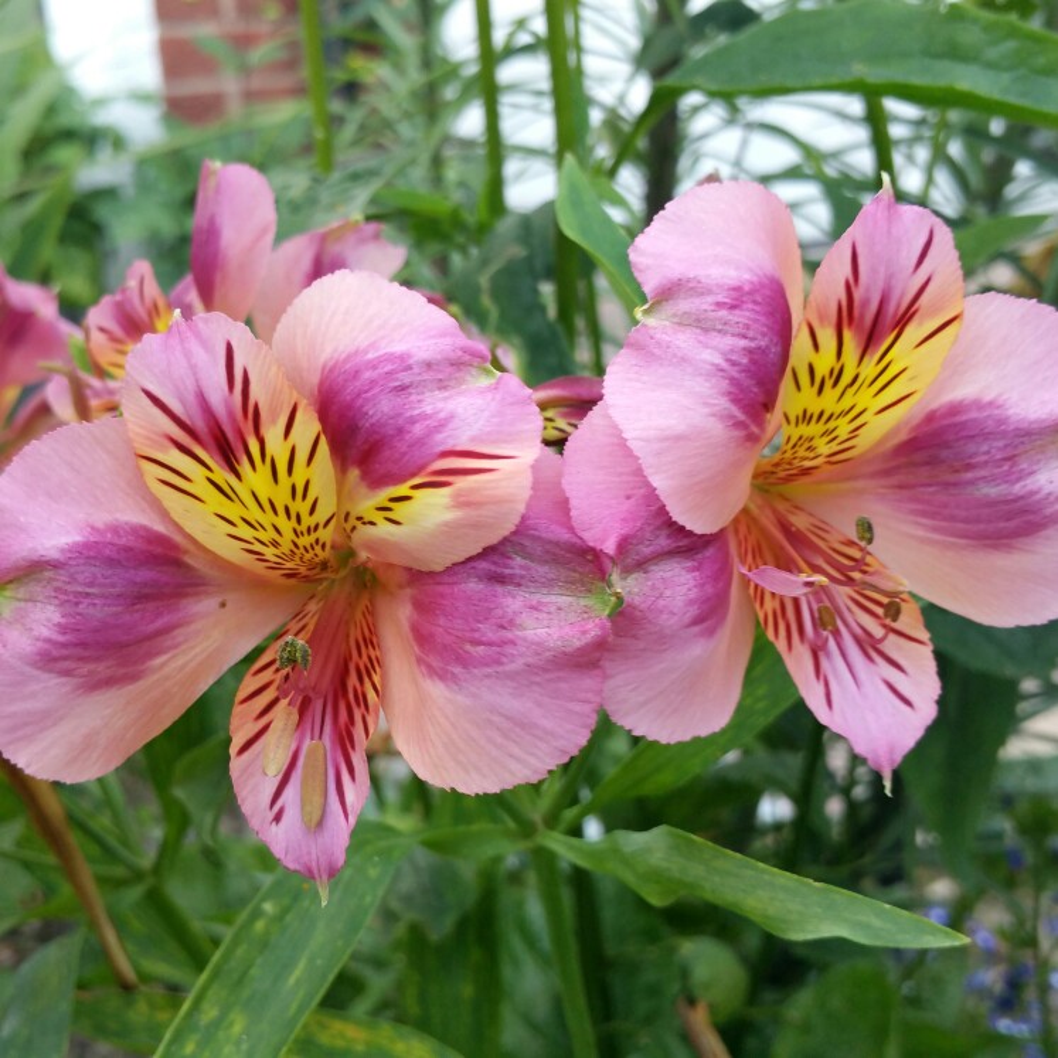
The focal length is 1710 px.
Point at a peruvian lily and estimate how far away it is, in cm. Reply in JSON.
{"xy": [232, 266], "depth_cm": 28.7}
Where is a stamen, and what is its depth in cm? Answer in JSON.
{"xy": [313, 783], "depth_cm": 24.5}
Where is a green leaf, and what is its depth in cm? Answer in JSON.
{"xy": [747, 887], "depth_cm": 25.6}
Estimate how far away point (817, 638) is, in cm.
25.6
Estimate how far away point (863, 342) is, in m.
0.255
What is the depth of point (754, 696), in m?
0.293
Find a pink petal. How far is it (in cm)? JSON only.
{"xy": [707, 346], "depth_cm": 23.7}
